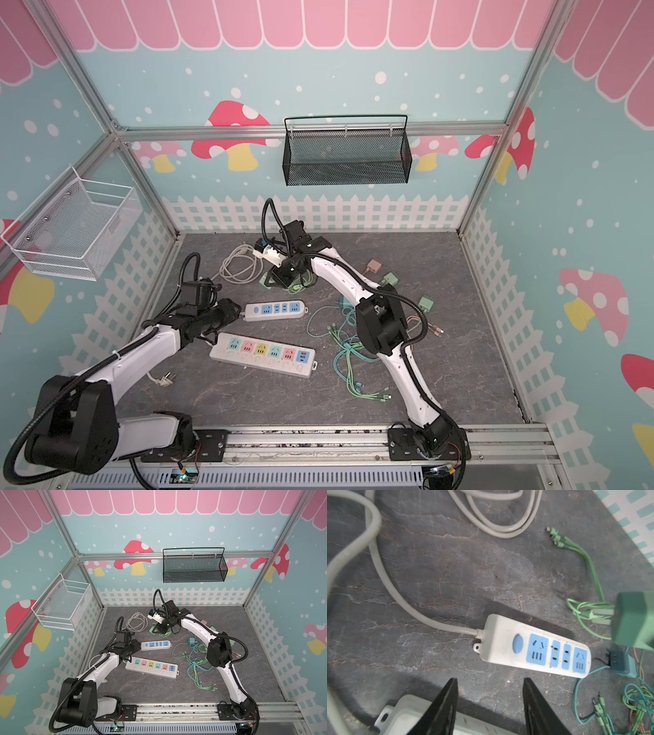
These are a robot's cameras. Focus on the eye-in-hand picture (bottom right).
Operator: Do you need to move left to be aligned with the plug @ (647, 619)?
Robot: no
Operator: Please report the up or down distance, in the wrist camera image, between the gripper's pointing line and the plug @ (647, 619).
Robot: up by 3.8cm
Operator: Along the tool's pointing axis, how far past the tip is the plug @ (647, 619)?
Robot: 2.0cm
